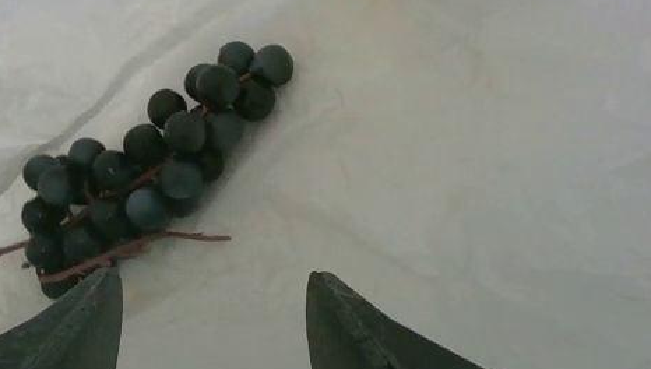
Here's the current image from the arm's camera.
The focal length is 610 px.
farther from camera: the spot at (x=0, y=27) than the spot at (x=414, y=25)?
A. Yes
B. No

A.

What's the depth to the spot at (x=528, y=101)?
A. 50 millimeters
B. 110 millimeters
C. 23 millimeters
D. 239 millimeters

D.

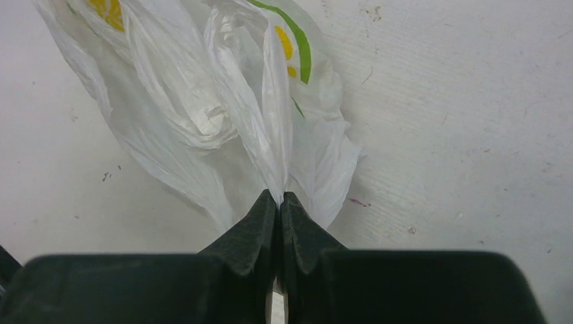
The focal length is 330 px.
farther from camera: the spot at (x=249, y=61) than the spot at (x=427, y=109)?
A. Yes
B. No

B.

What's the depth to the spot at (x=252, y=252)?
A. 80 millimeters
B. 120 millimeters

A.

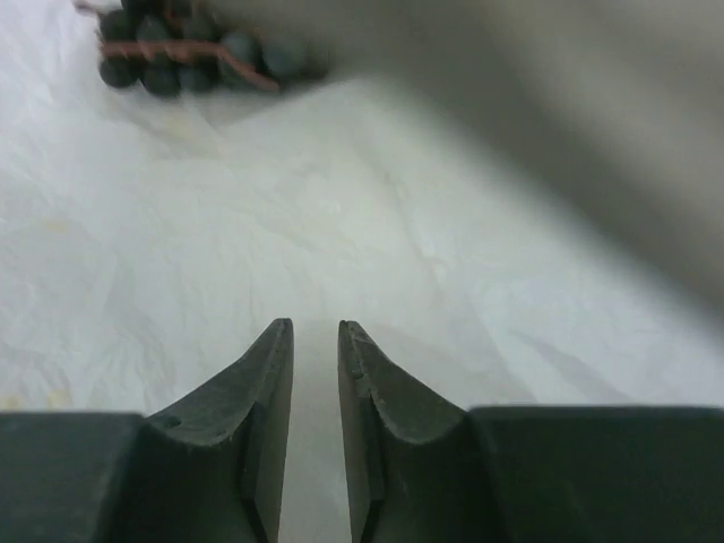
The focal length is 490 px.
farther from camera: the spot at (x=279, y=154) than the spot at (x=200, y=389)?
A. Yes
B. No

A.

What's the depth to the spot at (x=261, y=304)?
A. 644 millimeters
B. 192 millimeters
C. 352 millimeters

B.

